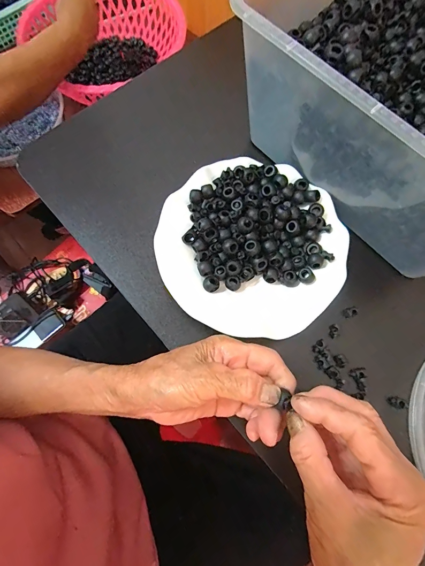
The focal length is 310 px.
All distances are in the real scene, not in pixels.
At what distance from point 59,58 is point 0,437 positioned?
0.548m

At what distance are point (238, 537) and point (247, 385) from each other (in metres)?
0.358

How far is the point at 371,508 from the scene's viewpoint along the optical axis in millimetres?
170

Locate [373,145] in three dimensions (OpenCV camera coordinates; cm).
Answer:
(12.3, -10.5, 23.4)

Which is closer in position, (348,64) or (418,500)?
(418,500)

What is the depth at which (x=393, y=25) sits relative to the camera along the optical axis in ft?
1.011

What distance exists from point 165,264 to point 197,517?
0.396 m

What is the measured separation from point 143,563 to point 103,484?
103 millimetres

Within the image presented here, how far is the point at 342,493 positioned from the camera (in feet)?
0.579

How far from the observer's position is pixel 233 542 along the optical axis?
42.7 cm

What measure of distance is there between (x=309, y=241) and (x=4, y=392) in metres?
0.323

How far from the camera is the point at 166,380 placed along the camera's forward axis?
0.224 meters

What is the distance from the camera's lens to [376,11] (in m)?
0.288

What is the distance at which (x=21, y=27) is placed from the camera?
24.81 inches

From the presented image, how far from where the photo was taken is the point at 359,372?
0.279 metres

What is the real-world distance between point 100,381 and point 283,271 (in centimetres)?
19.3

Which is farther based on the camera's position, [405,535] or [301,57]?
[301,57]

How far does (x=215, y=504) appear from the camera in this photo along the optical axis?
460 mm

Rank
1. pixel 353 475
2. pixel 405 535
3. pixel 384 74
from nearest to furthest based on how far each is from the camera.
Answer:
1. pixel 405 535
2. pixel 353 475
3. pixel 384 74

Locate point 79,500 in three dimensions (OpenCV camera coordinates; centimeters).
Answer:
(-12.6, 20.5, 28.9)

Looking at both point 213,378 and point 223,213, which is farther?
point 223,213

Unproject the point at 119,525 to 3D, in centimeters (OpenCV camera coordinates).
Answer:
(-9.7, 25.2, 31.9)

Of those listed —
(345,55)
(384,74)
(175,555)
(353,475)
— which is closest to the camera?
(353,475)
